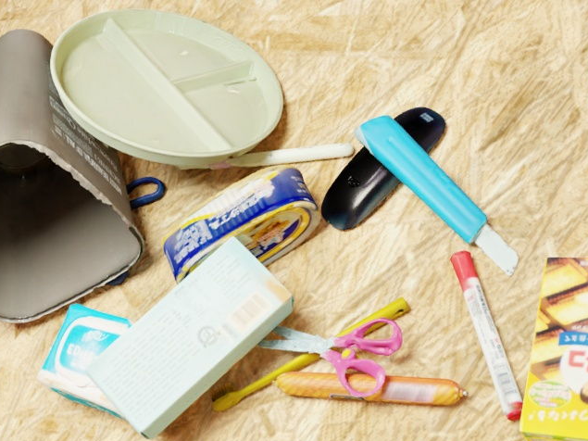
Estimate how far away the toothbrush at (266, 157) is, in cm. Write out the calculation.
Edge pixels: (178, 168), (353, 148)
Physical size across the view ≈ 17.3 cm
Size in the image = √((353 - 178)² + (168 - 148)²) = 176 px
Focal length ≈ 850 px
Distance = focal length × physical size / size in the image = 850 × 17.3 / 176 = 83.6 cm
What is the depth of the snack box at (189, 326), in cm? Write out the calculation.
Edge pixels: (115, 409), (269, 270)
Physical size across the view ≈ 17.5 cm
Size in the image = √((269 - 115)² + (409 - 270)²) = 207 px
Distance = focal length × physical size / size in the image = 850 × 17.5 / 207 = 71.9 cm
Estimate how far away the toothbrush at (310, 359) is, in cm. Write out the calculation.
Edge pixels: (212, 407), (407, 302)
Physical size across the view ≈ 19.0 cm
Size in the image = √((407 - 212)² + (407 - 302)²) = 221 px
Distance = focal length × physical size / size in the image = 850 × 19.0 / 221 = 73.1 cm
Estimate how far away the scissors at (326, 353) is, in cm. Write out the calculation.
Edge pixels: (275, 327), (383, 385)
Physical size across the view ≈ 10.2 cm
Size in the image = √((383 - 275)² + (385 - 327)²) = 123 px
Distance = focal length × physical size / size in the image = 850 × 10.2 / 123 = 70.5 cm
